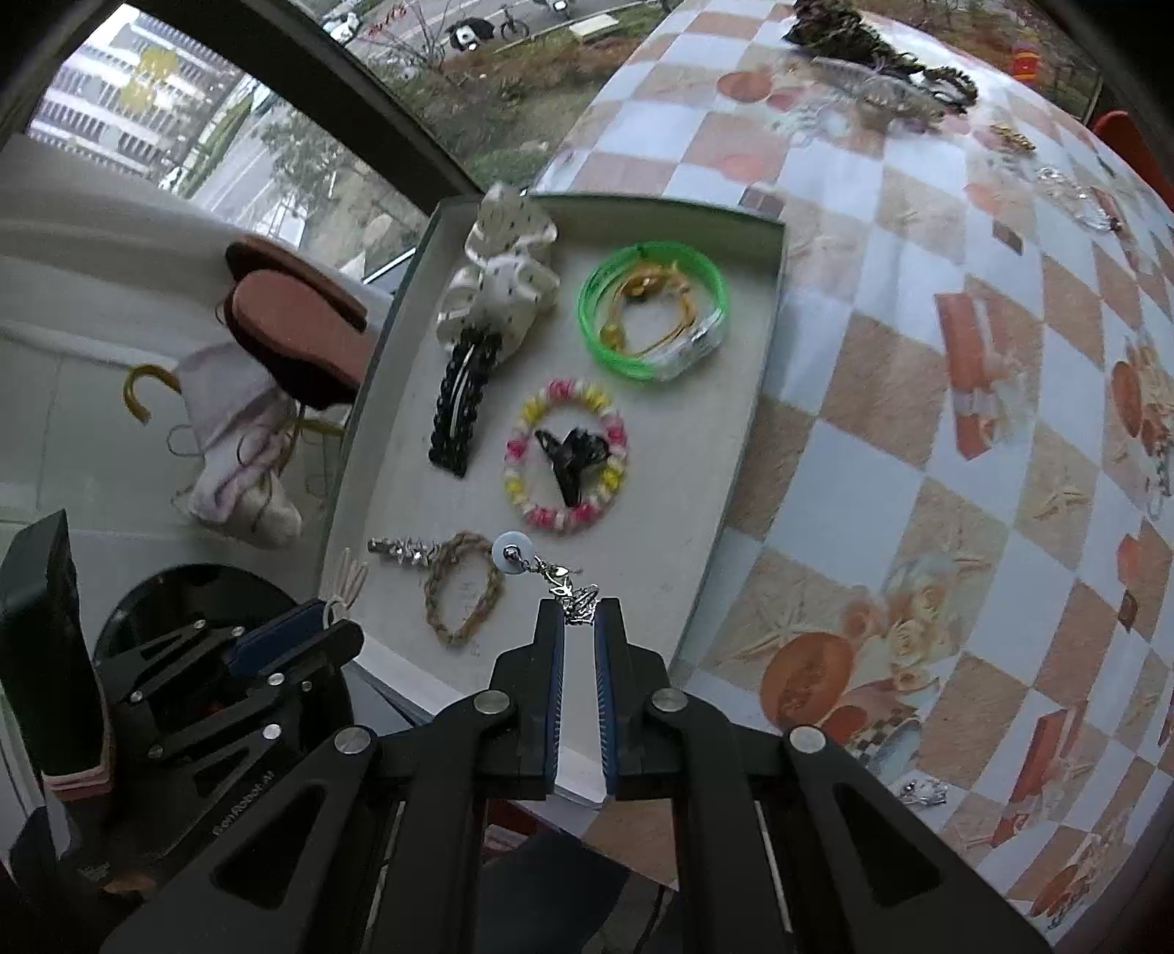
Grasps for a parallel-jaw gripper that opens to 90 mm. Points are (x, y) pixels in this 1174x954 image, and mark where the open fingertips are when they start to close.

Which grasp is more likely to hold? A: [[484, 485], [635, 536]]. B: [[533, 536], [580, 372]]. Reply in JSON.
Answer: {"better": "B", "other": "slips"}

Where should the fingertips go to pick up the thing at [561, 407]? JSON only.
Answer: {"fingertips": [[490, 448], [653, 462]]}

